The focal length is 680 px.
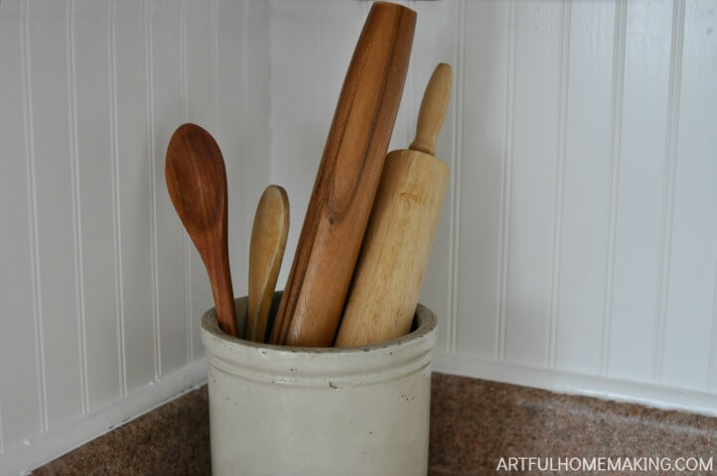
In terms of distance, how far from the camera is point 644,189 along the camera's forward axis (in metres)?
0.53

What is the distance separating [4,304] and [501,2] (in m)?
0.43

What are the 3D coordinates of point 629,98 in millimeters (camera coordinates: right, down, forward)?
(209, -108, 528)

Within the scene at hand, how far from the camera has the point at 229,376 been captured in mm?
447

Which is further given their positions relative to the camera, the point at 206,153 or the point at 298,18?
the point at 298,18

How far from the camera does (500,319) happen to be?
1.93ft

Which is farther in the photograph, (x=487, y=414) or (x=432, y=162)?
(x=487, y=414)

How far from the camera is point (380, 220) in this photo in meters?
0.47

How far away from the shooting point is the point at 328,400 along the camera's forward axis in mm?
427

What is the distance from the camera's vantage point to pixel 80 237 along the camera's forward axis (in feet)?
1.49

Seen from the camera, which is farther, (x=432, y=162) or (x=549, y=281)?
(x=549, y=281)

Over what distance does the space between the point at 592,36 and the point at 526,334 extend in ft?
0.81

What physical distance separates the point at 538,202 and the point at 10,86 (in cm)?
39

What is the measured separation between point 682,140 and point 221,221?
348 millimetres

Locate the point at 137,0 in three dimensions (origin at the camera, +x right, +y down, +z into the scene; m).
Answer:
(-0.16, -0.17, 0.49)

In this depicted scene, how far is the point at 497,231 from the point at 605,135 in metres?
0.12

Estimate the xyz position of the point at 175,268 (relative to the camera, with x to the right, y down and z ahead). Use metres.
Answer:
(-0.15, 0.02, 0.55)

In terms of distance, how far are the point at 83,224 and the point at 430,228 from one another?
24cm

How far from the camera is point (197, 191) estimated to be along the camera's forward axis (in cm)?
47

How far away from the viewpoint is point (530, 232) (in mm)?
569

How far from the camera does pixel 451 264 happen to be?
0.60 meters
